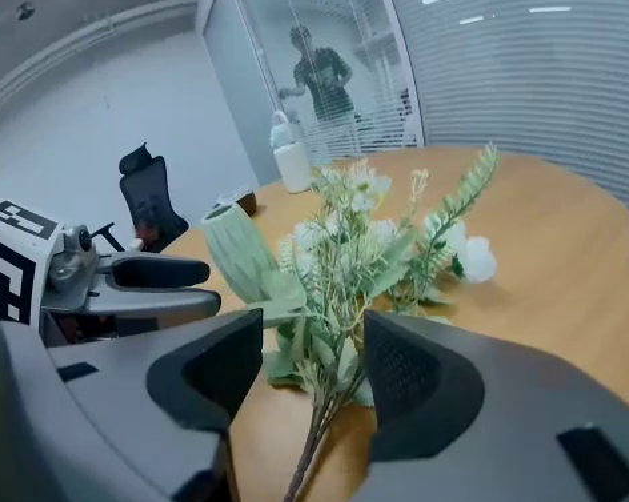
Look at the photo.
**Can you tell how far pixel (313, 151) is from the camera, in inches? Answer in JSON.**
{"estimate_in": 48.2}

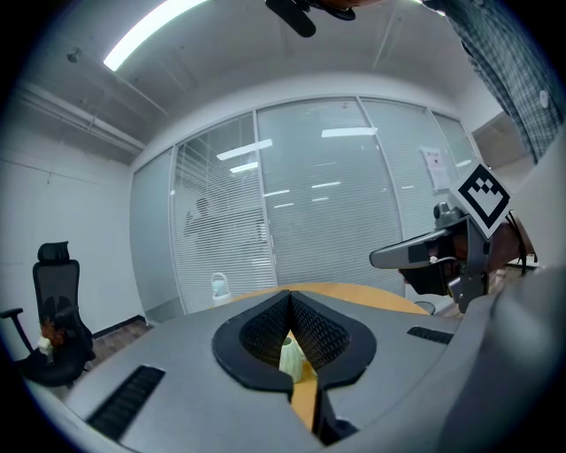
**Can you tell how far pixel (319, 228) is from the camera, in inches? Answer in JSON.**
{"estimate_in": 38.4}

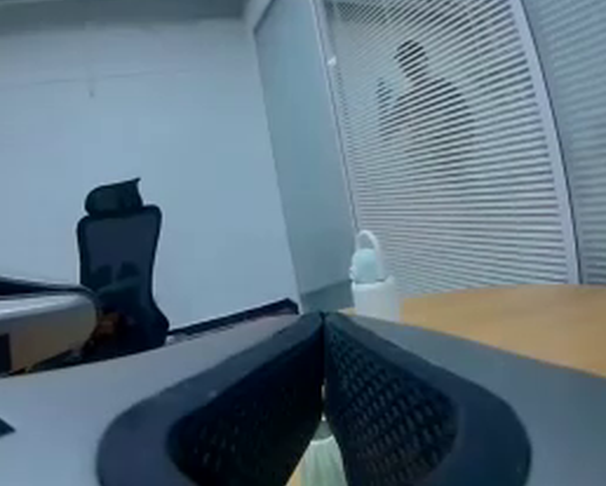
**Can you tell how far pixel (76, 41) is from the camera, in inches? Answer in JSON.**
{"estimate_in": 90.0}

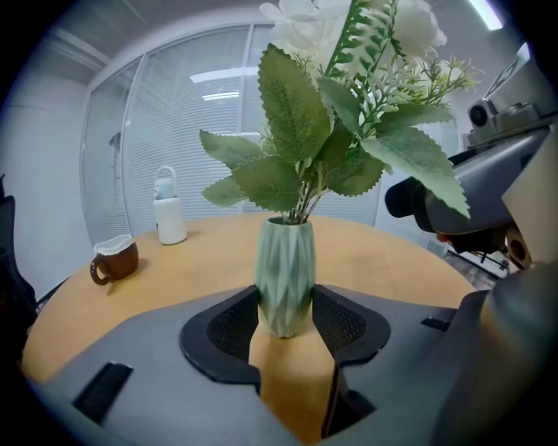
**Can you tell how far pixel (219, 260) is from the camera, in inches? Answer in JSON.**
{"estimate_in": 10.3}

